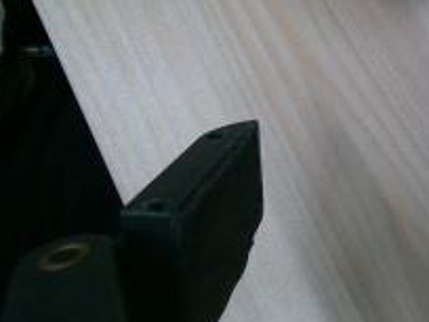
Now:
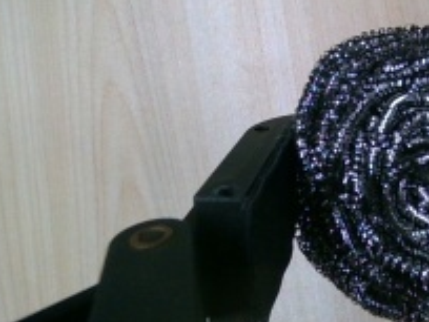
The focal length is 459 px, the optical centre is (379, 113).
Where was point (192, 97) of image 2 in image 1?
out of view
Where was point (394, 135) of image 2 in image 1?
moved
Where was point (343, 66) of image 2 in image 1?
moved
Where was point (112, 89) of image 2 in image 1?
out of view
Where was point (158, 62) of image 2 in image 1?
out of view
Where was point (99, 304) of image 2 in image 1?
on the gripper
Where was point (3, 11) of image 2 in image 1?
out of view
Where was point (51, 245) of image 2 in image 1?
out of view
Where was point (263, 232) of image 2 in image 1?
on the gripper
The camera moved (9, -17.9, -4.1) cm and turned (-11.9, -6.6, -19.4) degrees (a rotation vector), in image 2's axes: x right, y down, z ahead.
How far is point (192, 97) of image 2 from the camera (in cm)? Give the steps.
In image 1: out of view, so can't triangulate
Depth by eye ~ 18.8 cm
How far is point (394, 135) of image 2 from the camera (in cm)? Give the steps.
In image 1: it moved, so can't triangulate
Depth by eye ~ 6.7 cm
